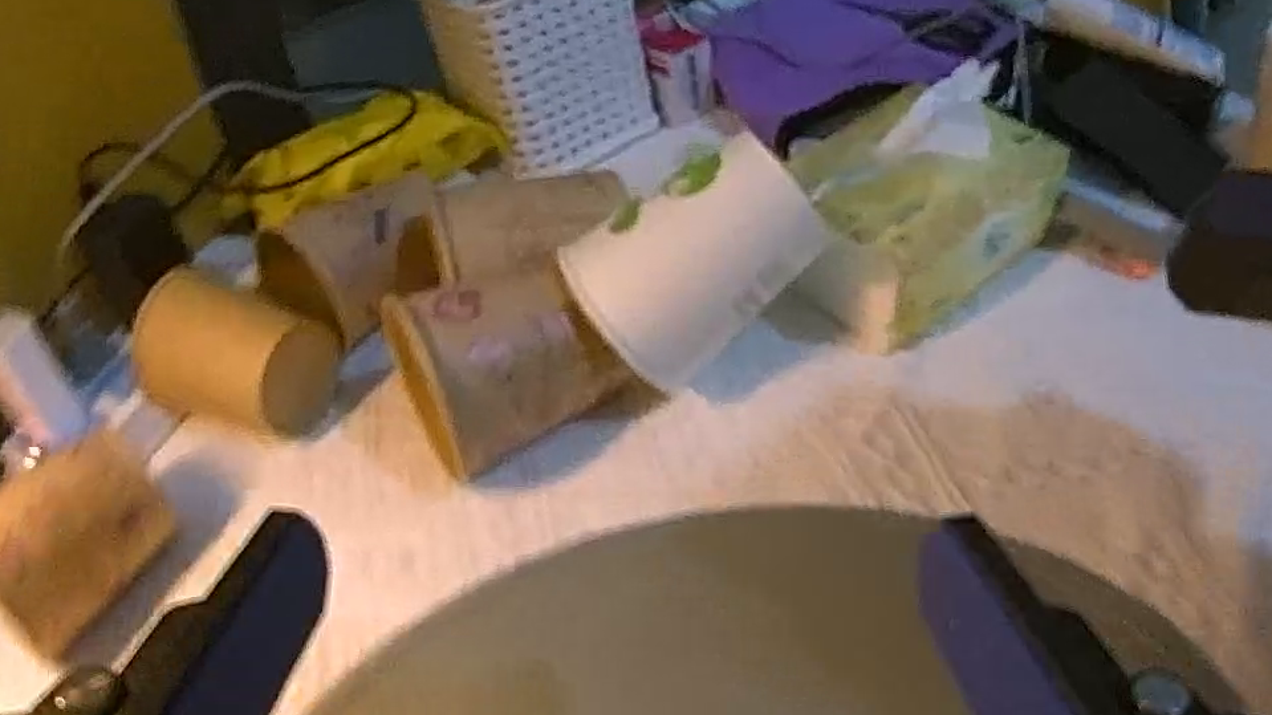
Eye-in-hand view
Please work out how wide the white paper cup @ 683,267 is.
1. 3.6 cm 2. 5.7 cm
2. 5.7 cm

The white paper cup @ 683,267 — how long is it?
1. 2.5 cm 2. 5.5 cm 3. 8.3 cm 4. 3.7 cm
3. 8.3 cm

